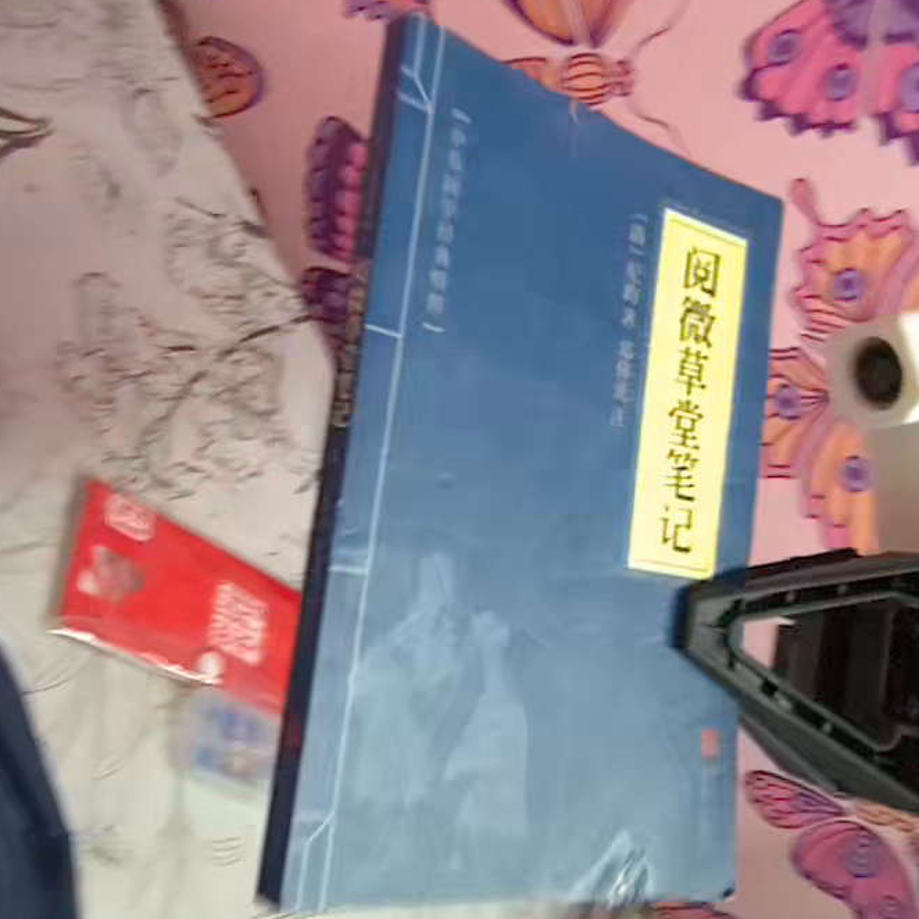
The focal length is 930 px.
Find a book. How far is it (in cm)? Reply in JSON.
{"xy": [511, 748], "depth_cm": 22.4}
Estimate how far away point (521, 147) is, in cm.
22.8
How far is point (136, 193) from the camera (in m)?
0.580
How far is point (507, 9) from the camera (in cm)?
63.1
